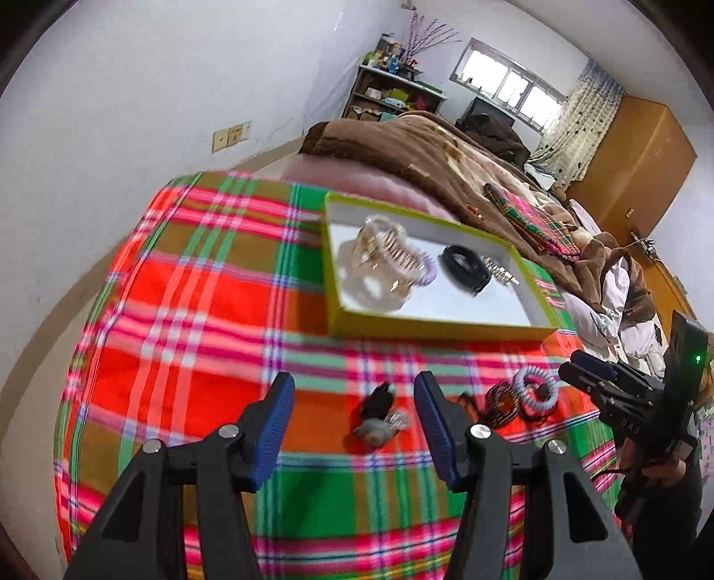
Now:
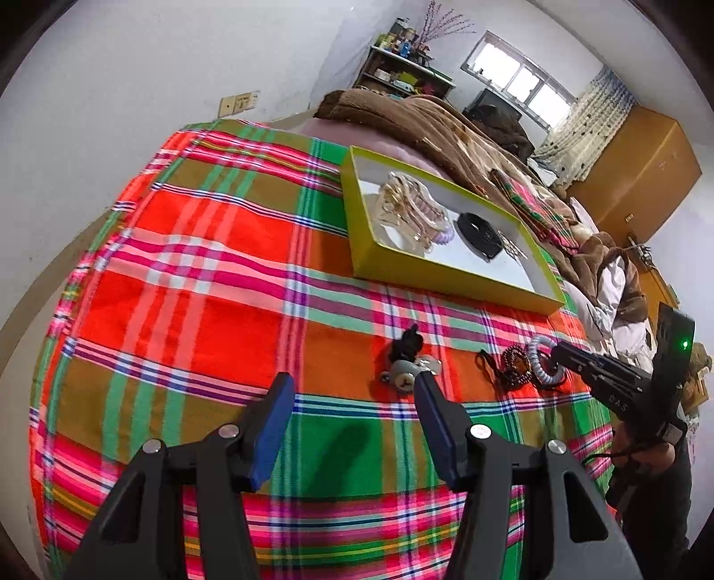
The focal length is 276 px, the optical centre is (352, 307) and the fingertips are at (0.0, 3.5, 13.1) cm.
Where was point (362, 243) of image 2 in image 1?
[334, 303]
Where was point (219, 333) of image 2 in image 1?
[206, 400]
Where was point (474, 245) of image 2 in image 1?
[459, 279]
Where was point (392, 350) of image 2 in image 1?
[364, 408]
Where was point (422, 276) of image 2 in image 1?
[397, 330]
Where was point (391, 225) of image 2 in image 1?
[367, 277]
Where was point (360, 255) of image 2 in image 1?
[334, 315]
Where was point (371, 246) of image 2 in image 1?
[339, 310]
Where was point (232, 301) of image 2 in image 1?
[215, 372]
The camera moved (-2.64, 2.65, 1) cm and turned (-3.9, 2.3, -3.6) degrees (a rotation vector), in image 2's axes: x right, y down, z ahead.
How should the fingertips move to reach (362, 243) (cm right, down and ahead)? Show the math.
In image 1: (334, 303)
Lens distortion: small
With the camera's turn undone = (334, 303) rotated by (3.9, -2.3, 3.6) degrees = (324, 283)
Disparity in y = 283 - 243 = 40 px
Pixels from centre = 283 - 307 = -24 px
Depth = (focal length * move down - pixels from centre * move ahead) / disparity = (276 * 2.65 - (-24) * 1) / 40 = (731.4 - (-24)) / 40 = 755.4 / 40 = 18.9 cm
Right of the camera = (x - centre x) * depth / focal length = (362 - 352) * 18.9 / 276 = 0.7 cm
Down from the camera = (y - centre y) * depth / focal length = (243 - 307) * 18.9 / 276 = -4.4 cm
From the fingertips = (right, down, depth) - fingertips = (0.7, -4.4, 18.9) - (0.0, 3.5, 13.1) = (0.7, -7.9, 5.8) cm
Between the fingers? no
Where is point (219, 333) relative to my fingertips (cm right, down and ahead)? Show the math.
In image 1: (206, 400)
Lens distortion: too large to triangulate
Depth by eye: about 12.7 cm
Right of the camera: about -6.7 cm
Down from the camera: about 1.3 cm
From the fingertips = (right, down, depth) - fingertips = (-6.7, 1.3, 12.7) - (0.0, 3.5, 13.1) = (-6.7, -2.2, -0.4) cm
Between the fingers? no
